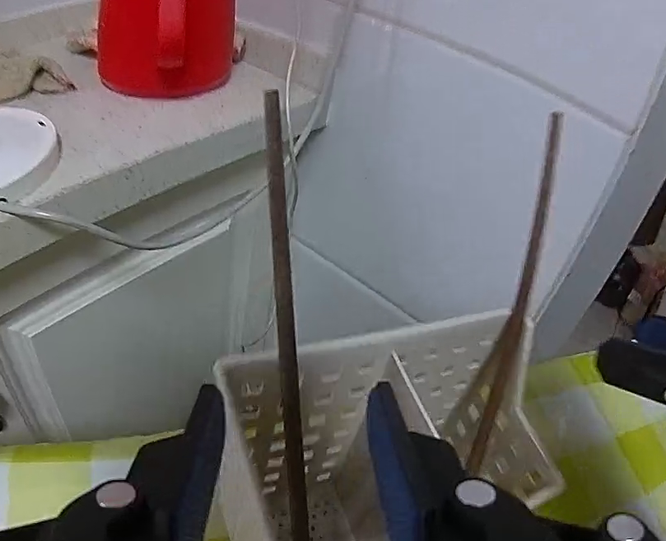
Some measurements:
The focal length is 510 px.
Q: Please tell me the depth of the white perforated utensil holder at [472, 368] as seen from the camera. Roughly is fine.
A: 25cm
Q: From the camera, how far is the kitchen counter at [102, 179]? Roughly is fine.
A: 34cm
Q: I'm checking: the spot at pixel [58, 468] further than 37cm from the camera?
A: No
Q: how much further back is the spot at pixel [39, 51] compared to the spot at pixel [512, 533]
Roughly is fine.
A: 43cm
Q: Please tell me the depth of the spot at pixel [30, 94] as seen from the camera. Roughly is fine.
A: 42cm
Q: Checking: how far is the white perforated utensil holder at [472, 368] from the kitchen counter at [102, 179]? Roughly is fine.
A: 28cm
